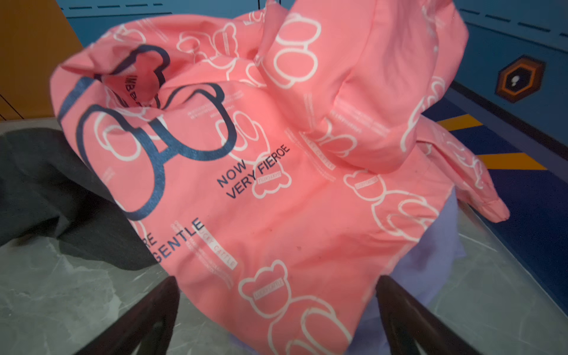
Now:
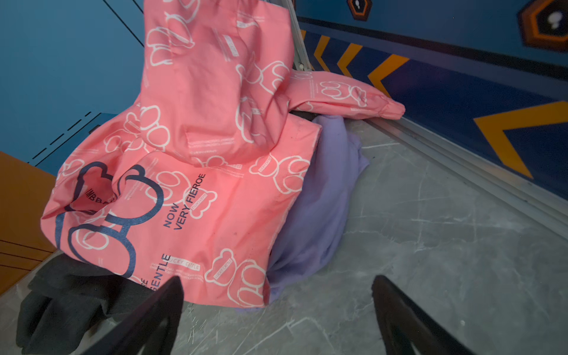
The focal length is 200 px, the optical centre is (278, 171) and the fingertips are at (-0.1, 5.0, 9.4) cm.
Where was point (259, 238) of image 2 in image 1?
[343, 274]
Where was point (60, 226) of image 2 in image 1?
[79, 92]
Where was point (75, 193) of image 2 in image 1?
[118, 67]
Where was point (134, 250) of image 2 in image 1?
[163, 190]
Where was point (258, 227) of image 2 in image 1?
[340, 258]
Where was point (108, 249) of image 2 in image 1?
[130, 165]
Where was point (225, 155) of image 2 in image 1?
[363, 145]
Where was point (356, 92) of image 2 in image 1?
[478, 168]
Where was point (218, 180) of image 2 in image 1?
[301, 166]
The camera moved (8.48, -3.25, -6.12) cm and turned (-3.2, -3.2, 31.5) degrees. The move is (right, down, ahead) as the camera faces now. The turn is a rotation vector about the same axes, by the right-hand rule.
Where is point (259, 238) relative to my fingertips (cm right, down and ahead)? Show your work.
Same point in image 1: (343, 274)
Lens distortion: small
With the camera's turn undone = (343, 274) rotated by (3.2, 3.2, -31.5) degrees = (396, 211)
Disparity in x = 396 - 259 = 137 px
Pixels from centre = 396 - 278 = 118 px
Depth = (focal length · move right - pixels from centre · move ahead) / disparity = (200 · 8.48 - 118 · (-6.12)) / 137 = (1696 - (-722.16)) / 137 = 2418.16 / 137 = 17.7 cm
Right of the camera ≈ -1.6 cm
Down from the camera ≈ 5.5 cm
From the fingertips = (right, down, depth) - fingertips = (-1.6, 5.5, 17.7) - (-0.1, 5.0, 9.4) = (-1.5, 0.5, 8.3) cm
Between the fingers? no
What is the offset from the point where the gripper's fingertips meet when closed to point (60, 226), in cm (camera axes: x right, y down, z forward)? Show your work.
Same point in image 1: (79, 92)
Lens distortion: small, but non-square pixels can throw off triangulation
Depth by eye ≈ 19.2 cm
Right of the camera ≈ -21.0 cm
Down from the camera ≈ 4.9 cm
From the fingertips = (right, down, depth) - fingertips = (-21.0, 4.9, 19.2) - (-0.1, 5.0, 9.4) = (-20.9, -0.1, 9.8) cm
Between the fingers? no
